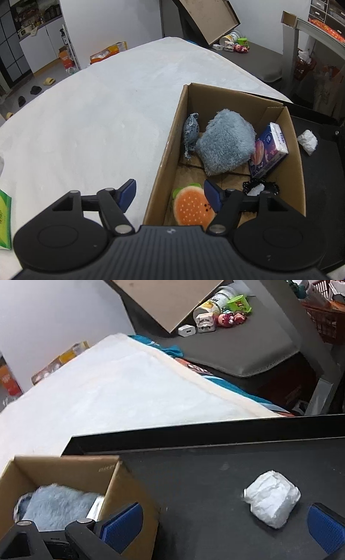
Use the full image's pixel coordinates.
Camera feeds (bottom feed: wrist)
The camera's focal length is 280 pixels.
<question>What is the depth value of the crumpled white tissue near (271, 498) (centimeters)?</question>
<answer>about 20.4 centimeters</answer>
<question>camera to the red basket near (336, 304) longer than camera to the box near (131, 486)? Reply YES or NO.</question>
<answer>YES</answer>
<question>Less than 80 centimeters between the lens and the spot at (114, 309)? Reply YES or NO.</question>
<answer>NO</answer>
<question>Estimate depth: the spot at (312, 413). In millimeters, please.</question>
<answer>about 561 millimeters</answer>
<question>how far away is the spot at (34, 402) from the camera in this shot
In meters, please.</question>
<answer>about 0.574 meters</answer>
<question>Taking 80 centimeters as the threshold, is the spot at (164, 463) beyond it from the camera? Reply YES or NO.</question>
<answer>NO</answer>
